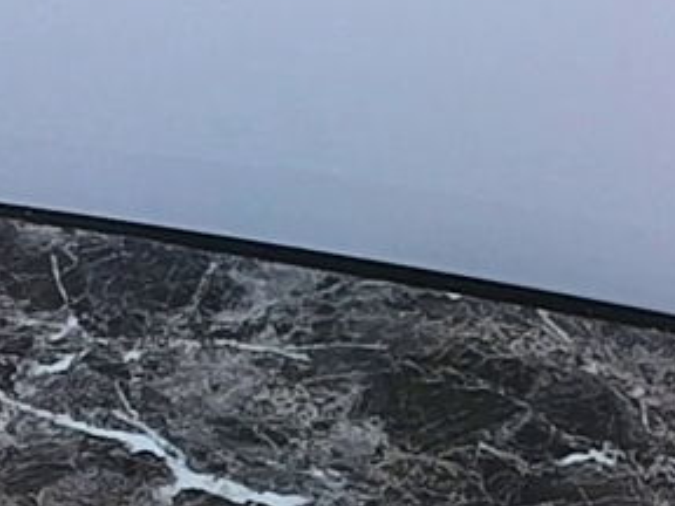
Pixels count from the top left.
Operator: Tell me the distance from the viewpoint to point <43, 223>. Answer in millimetres.
Robot: about 465 millimetres
Operator: Say the depth of point <341, 132>. Answer in millimetres.
Robot: about 418 millimetres
Operator: camera to point <261, 317> distance pls
Answer in millimetres.
Robot: about 401 millimetres
Operator: Check whether the distance from the camera to point <369, 258> is below 180 millimetres. True or false?
Robot: false
Operator: Point <521, 69> and point <144, 169>: which is further from the camera?
Robot: point <144, 169>
Operator: Work out how far point <326, 5> is from the camera's viewpoint. Answer in millimetres.
Robot: about 378 millimetres
